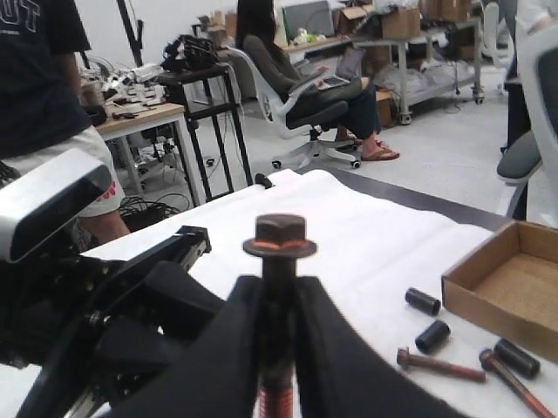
Query: is the surface at (110, 321) more distant from the lens than the surface at (211, 142)
Result: no
Query: is the surface at (290, 125) more distant from the lens than the surface at (124, 392)
Result: yes
Query: is the surface at (478, 360) more distant from the lens than the surface at (350, 161)
Result: no
Query: distance from camera to the surface at (46, 343)?
Result: 8.8 inches
